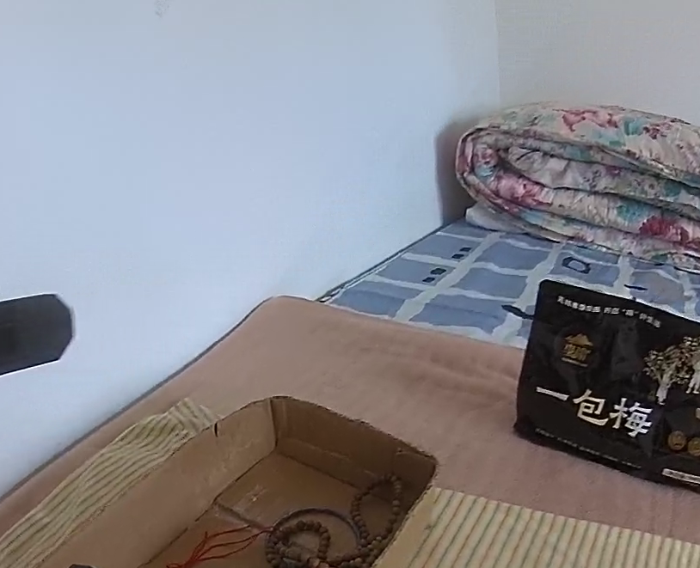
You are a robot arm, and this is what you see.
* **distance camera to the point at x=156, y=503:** 34.7 centimeters
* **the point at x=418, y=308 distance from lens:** 79.4 centimeters
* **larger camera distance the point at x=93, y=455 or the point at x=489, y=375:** the point at x=489, y=375
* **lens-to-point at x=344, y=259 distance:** 93.7 centimeters
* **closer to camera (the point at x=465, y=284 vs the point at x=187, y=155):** the point at x=187, y=155
